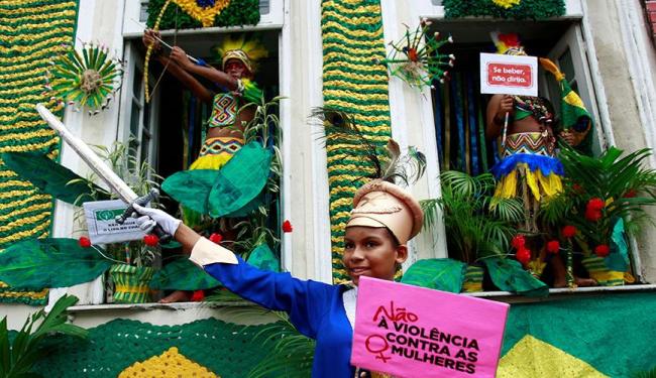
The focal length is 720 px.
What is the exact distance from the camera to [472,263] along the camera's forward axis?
4.42 metres

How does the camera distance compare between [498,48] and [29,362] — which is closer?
[29,362]

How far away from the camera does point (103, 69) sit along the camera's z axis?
15.4ft

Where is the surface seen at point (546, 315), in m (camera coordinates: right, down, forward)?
(1.25, 0.72, 4.15)

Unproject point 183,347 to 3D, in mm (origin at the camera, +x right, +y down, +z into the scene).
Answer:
(-808, 884, 4039)

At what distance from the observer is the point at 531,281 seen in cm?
414

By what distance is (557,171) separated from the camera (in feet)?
15.4

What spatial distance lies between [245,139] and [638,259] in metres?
2.57

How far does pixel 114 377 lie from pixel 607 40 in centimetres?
389

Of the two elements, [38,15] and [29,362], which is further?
[38,15]

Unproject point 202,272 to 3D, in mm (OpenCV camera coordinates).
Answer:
(-731, 487, 4211)

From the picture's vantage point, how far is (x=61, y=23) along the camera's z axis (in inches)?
197

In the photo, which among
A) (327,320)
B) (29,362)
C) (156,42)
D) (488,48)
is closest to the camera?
(327,320)

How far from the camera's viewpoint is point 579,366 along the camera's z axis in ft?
13.0

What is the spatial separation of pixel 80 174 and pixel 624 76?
3646 mm

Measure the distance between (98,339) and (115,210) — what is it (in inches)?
28.8

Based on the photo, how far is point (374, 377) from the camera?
3.00m

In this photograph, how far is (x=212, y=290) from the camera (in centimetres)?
438

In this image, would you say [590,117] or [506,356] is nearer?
[506,356]

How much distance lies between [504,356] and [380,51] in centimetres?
213

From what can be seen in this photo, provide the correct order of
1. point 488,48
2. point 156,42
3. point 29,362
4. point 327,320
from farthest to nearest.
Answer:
point 488,48 → point 156,42 → point 29,362 → point 327,320

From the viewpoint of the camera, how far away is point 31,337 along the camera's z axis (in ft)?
12.6

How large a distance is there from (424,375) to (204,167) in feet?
7.58
